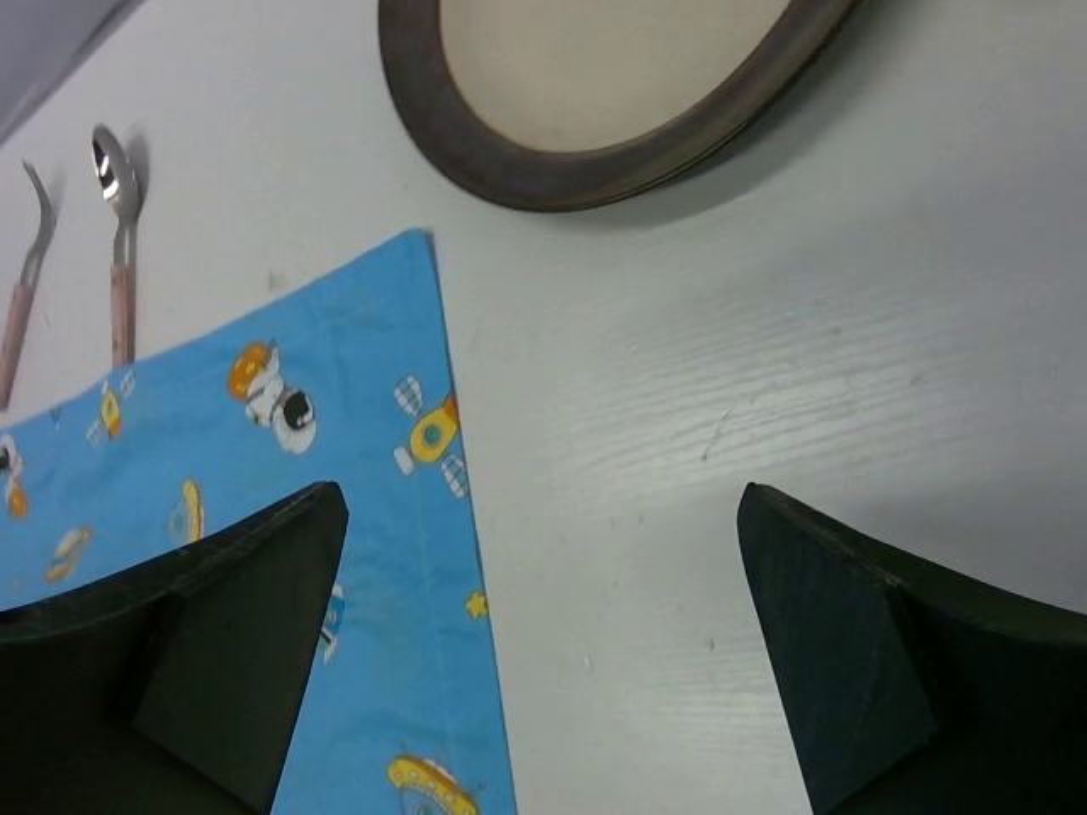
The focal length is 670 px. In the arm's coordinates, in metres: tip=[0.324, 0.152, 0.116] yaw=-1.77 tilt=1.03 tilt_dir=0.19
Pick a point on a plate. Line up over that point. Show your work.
Plate: at (612, 87)
Going straight down, the gripper lands at: (711, 477)
Offset right in the image ≈ -0.038 m
Offset up in the image ≈ 0.161 m
Image right, in the arm's axes = (cos(yaw), sin(yaw)) = (cos(-1.77), sin(-1.77)) = (-0.198, -0.980)
Image up, in the arm's axes = (-sin(yaw), cos(yaw)) = (0.980, -0.198)
Move = offset right × image right + offset up × image up = -0.038 × (-0.198, -0.980) + 0.161 × (0.980, -0.198) = (0.165, 0.005) m
Goal = tip + move = (0.324, 0.152) + (0.165, 0.005) = (0.489, 0.157) m
Length of the move = √(0.165² + 0.005²) = 0.165 m
Already lined up (within 0.02 m)? 0.165 ≥ 0.02, so no
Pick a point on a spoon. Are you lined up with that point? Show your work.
Spoon: at (123, 306)
Going straight down, the gripper lands at: (711, 477)
Offset right in the image ≈ -0.416 m
Offset up in the image ≈ 0.113 m
Image right, in the arm's axes = (cos(yaw), sin(yaw)) = (cos(-1.77), sin(-1.77)) = (-0.198, -0.980)
Image up, in the arm's axes = (-sin(yaw), cos(yaw)) = (0.980, -0.198)
Move = offset right × image right + offset up × image up = -0.416 × (-0.198, -0.980) + 0.113 × (0.980, -0.198) = (0.193, 0.385) m
Goal = tip + move = (0.324, 0.152) + (0.193, 0.385) = (0.517, 0.537) m
Length of the move = √(0.193² + 0.385²) = 0.431 m
Lined up (within 0.02 m)? 0.431 ≥ 0.02, so no
